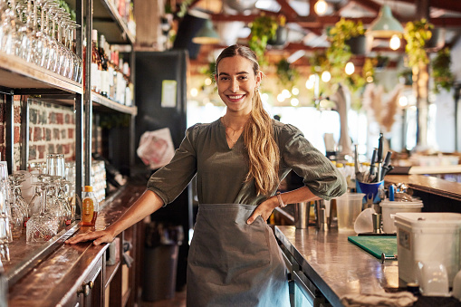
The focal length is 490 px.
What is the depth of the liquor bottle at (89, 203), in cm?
226.4
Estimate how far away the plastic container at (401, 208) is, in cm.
240.2
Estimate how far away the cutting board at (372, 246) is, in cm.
218.8
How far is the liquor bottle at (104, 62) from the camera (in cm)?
312.3
